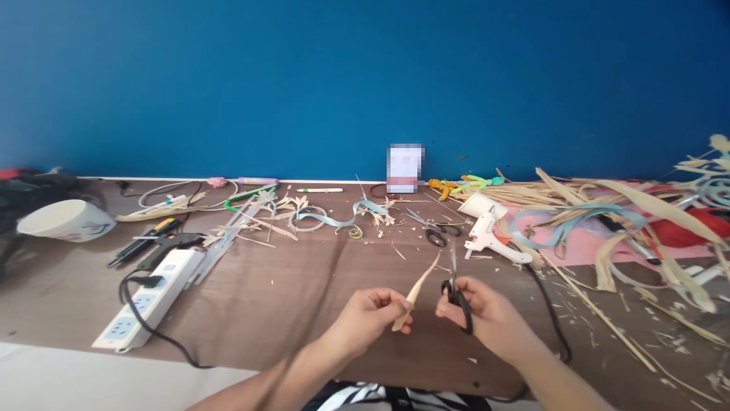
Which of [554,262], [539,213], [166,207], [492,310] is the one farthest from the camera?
[166,207]

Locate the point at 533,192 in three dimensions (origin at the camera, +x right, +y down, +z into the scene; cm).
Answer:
(38.1, -4.0, 46.8)

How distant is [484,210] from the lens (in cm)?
41.6

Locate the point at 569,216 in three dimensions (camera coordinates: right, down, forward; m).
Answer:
(0.413, 0.029, 0.415)

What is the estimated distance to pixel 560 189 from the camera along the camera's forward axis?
457 mm

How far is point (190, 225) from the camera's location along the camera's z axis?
482 mm

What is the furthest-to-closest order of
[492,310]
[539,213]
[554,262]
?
[539,213]
[554,262]
[492,310]

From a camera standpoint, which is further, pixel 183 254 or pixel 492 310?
pixel 183 254

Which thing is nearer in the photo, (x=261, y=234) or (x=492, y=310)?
(x=492, y=310)

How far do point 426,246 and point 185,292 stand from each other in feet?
1.51

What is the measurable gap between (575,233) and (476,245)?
8.64 inches

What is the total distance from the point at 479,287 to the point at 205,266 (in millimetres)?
473

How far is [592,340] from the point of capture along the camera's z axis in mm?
294

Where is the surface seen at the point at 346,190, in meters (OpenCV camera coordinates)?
(-0.047, -0.054, 0.543)

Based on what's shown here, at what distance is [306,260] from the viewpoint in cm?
40.3

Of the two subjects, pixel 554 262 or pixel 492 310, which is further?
pixel 554 262

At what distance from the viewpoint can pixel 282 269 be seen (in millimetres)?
393

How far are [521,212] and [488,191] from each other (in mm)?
90

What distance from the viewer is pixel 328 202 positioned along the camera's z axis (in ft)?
1.68

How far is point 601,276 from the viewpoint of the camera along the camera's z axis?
34.8cm

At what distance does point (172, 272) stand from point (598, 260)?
766mm

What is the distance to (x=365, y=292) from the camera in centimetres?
26.6

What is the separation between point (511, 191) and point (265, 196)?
1.907 ft
